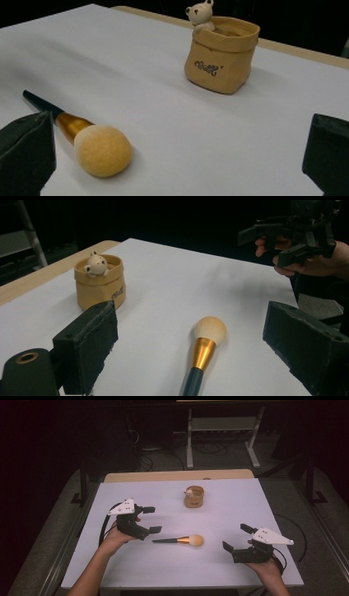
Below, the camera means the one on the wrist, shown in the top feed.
Which one is less deep in the scene, the tan bag-shaped holder at (222,54) or the makeup brush at (82,138)?
[1] the makeup brush
[2] the tan bag-shaped holder
1
Width of the tan bag-shaped holder at (222,54) please.
[1] 34 millimeters
[2] 16 millimeters
[3] 73 millimeters
[4] 8 millimeters
3
